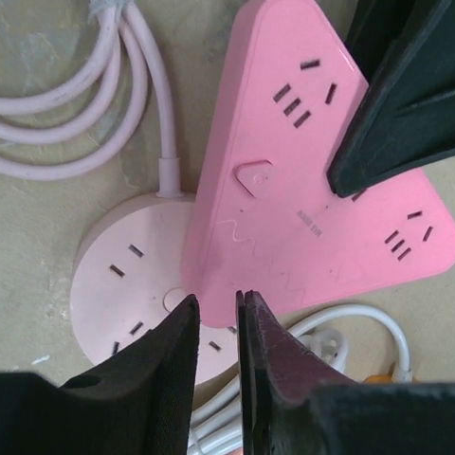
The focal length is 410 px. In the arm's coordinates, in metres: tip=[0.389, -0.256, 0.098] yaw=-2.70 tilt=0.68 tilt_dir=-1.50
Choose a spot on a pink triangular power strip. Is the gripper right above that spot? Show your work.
Pink triangular power strip: at (297, 244)
Where the gripper would land: (211, 278)
Gap right in the image: about 0.038 m
Gap up in the image: about 0.012 m
Image right, in the arm's axes = (cos(yaw), sin(yaw)) = (cos(-2.70), sin(-2.70)) = (-0.904, -0.427)
Image up, in the arm's axes = (-sin(yaw), cos(yaw)) = (0.427, -0.904)
Move = gap right * image right + gap up * image up = 0.038 * (-0.904, -0.427) + 0.012 * (0.427, -0.904) = (-0.029, -0.027) m
Goal = tip + move = (0.389, -0.256) + (-0.029, -0.027) = (0.360, -0.283) m
Distance to move = sqrt((-0.029)^2 + (-0.027)^2) = 0.040 m
Lined up (within 0.02 m)? 0.040 >= 0.02, so no
